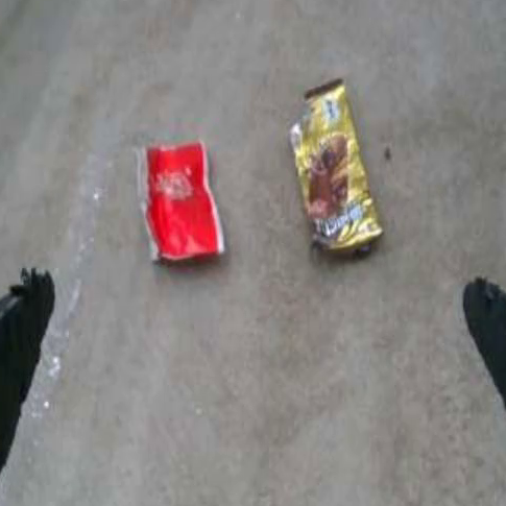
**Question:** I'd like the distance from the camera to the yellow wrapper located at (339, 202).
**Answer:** approx. 55.6cm

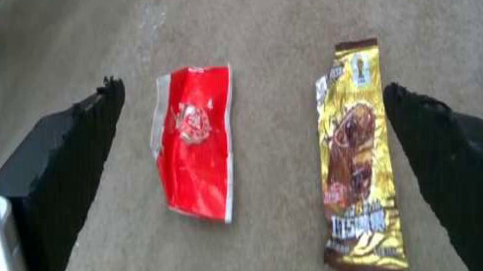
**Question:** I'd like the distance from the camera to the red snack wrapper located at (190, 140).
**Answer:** approx. 36.4cm

